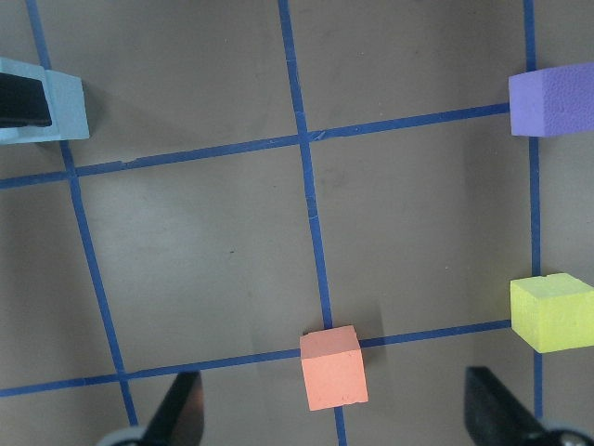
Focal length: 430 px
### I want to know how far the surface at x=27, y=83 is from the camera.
11 inches.

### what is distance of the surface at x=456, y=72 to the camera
17 inches.

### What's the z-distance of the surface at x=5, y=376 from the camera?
20 inches.

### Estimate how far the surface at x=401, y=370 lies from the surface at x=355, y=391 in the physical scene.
4 inches.

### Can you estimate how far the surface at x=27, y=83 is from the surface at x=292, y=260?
11 inches.

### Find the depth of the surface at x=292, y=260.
19 inches.

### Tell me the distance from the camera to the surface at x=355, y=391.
17 inches.

